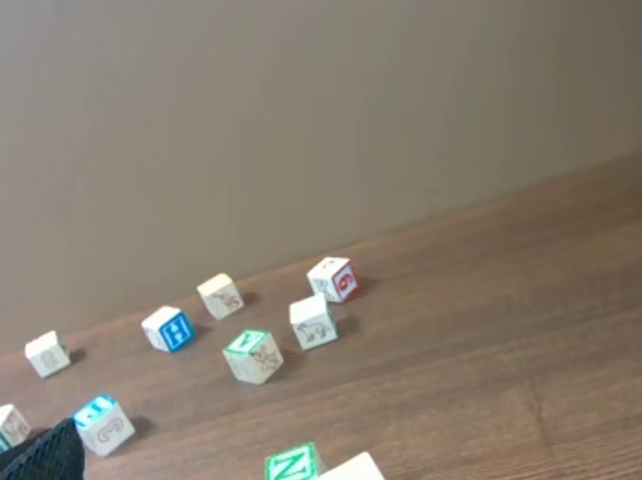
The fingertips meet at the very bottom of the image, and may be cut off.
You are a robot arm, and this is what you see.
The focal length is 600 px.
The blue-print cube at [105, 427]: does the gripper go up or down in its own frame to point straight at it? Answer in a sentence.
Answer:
In the gripper's own frame, the vertical direction toward the blue-print cube at [105, 427] is down.
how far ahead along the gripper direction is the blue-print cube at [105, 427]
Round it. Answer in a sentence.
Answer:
The axial distance from the jaws to the blue-print cube at [105, 427] is 27 centimeters.
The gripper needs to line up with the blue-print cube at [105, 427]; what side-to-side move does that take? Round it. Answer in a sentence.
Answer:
The lateral shift required before the jaws line up with the blue-print cube at [105, 427] is 20 centimeters to the left.
